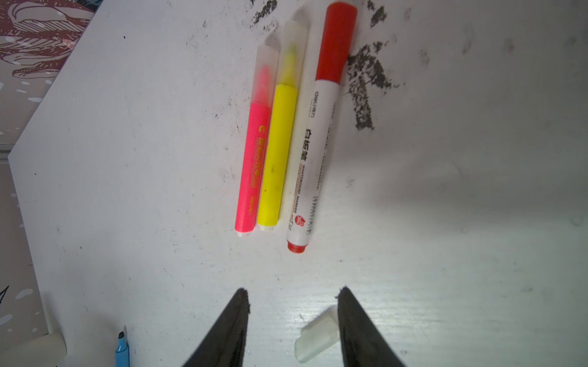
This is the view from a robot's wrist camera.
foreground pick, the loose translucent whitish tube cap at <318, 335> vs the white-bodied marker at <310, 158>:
white-bodied marker
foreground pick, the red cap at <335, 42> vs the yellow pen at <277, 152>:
red cap
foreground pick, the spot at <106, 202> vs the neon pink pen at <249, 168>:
neon pink pen at <249, 168>
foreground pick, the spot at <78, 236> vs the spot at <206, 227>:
spot at <206, 227>
